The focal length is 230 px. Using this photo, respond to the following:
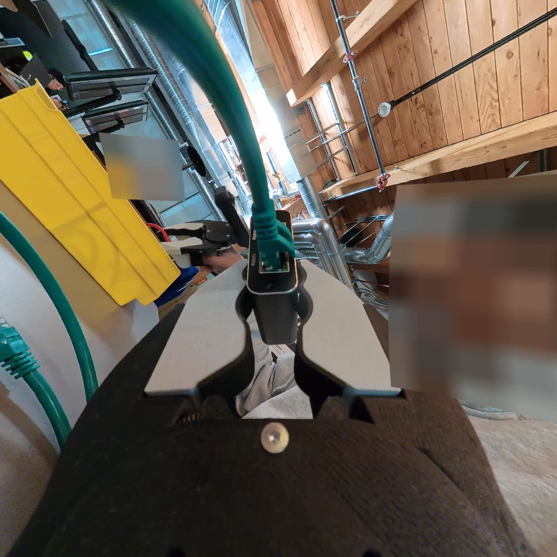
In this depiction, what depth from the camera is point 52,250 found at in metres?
0.278

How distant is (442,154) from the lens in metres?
2.022

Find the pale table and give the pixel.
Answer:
(27, 277)

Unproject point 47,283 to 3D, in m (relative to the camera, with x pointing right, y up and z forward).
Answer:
(-0.131, -0.003, 0.132)

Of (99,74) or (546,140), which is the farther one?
(546,140)

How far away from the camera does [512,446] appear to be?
0.219 metres

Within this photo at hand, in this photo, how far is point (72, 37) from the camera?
4184 millimetres

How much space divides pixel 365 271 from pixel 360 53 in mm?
2537

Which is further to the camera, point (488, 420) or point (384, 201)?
point (384, 201)

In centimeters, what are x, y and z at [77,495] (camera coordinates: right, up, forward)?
(-3.9, -4.2, 4.5)

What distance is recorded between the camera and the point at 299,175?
2.803m

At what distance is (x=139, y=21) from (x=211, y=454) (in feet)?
0.266

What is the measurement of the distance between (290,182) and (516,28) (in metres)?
2.054

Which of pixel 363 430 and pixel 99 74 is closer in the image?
pixel 363 430

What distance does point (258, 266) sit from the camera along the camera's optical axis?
105 millimetres

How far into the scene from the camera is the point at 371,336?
7.9 centimetres

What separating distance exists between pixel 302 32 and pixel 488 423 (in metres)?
3.773

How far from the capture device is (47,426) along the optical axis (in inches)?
4.75
